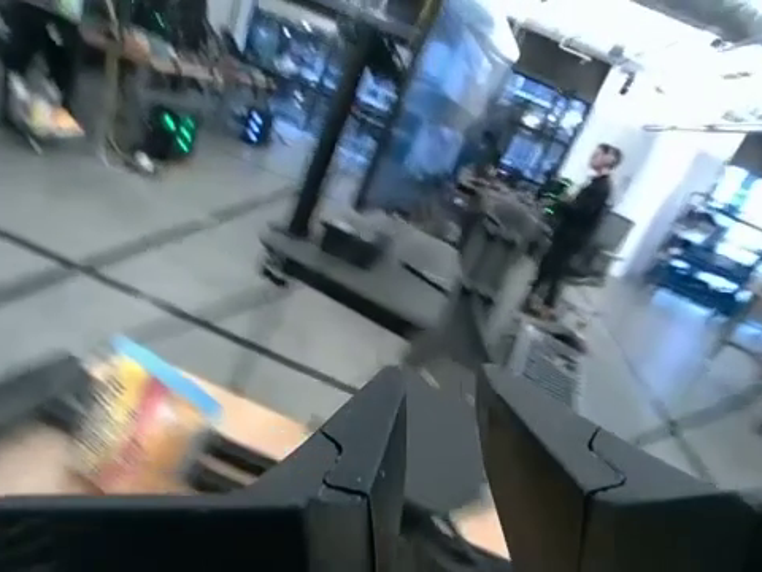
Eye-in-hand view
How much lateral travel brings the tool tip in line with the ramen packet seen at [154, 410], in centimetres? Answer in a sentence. The left/right displacement of the ramen packet seen at [154, 410] relative to the tool tip is 22.9 centimetres to the left.
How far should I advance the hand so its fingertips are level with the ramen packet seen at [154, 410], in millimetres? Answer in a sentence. To be level with the ramen packet seen at [154, 410], the gripper must still advance 311 millimetres.
